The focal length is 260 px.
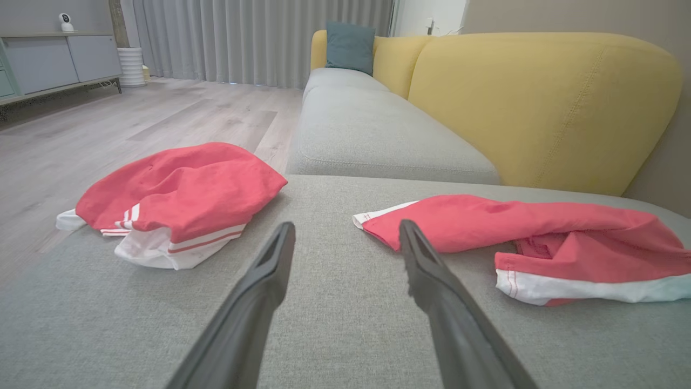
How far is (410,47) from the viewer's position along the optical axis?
160.1 centimetres

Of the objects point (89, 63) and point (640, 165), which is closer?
point (640, 165)

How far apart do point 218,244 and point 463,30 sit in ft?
6.32

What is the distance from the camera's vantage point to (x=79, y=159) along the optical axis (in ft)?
3.97

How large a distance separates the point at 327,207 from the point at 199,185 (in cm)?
15.4

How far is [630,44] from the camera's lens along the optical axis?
515 mm

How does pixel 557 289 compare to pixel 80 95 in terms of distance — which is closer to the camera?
pixel 557 289

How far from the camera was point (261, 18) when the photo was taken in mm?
3085

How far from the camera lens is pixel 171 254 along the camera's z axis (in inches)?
8.49

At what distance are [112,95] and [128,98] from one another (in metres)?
0.23

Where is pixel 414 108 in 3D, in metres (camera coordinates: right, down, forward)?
(0.310, -0.441, 1.189)

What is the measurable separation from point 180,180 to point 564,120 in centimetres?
76.1

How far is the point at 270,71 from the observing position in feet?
11.10

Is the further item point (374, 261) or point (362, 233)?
point (362, 233)

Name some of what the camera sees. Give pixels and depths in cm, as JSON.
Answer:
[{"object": "yellow backrest", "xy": [539, 102], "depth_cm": 63.1}, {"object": "garment", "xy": [539, 237], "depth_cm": 27.3}]

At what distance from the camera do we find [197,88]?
2888 millimetres

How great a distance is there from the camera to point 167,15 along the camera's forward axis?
296.7 centimetres

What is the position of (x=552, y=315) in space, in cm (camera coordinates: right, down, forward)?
(19.0, 10.1, 23.6)
